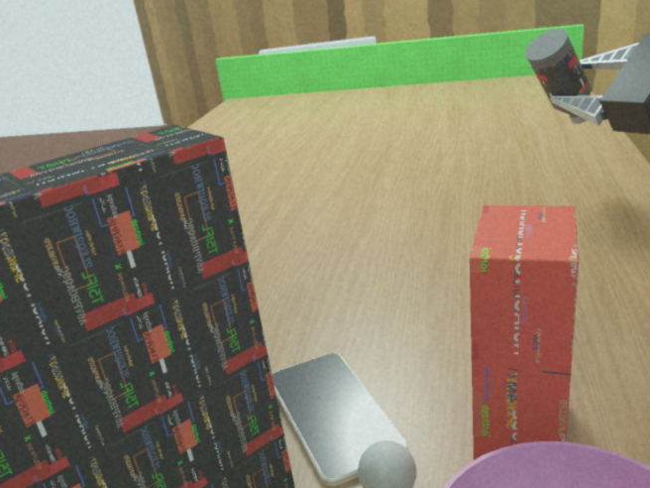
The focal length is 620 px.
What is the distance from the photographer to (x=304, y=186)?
107.5cm

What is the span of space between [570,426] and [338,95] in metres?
1.354

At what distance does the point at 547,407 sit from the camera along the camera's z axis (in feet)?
1.381

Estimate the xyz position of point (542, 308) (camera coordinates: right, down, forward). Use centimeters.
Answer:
(13.9, 4.2, 38.9)

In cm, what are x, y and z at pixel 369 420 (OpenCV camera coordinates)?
(3.7, 14.8, 51.1)

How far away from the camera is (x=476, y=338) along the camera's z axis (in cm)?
41.5

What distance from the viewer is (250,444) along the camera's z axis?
399 millimetres

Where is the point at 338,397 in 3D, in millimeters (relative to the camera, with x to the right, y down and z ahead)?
(12, 136, 543)

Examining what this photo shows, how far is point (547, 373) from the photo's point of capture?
409 millimetres

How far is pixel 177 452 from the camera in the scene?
363mm

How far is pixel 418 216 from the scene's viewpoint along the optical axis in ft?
2.950

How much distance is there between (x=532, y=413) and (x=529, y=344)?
0.058 metres

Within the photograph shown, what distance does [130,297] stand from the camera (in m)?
0.318

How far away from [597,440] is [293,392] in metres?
0.257

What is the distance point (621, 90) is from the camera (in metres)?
0.724
